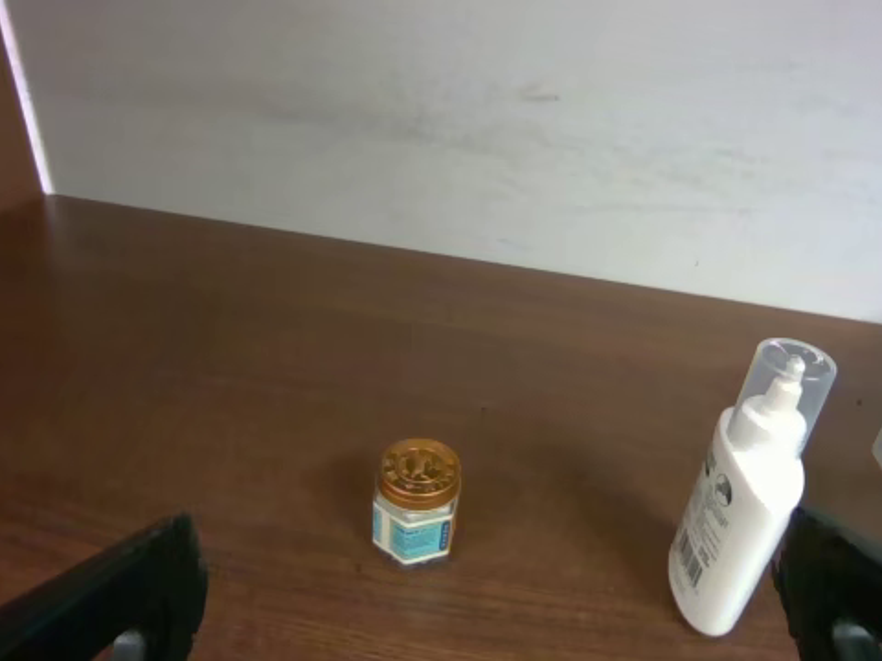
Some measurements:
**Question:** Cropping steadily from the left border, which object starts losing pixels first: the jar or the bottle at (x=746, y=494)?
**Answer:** The jar.

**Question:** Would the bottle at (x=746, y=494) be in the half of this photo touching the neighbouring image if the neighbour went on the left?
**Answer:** No.

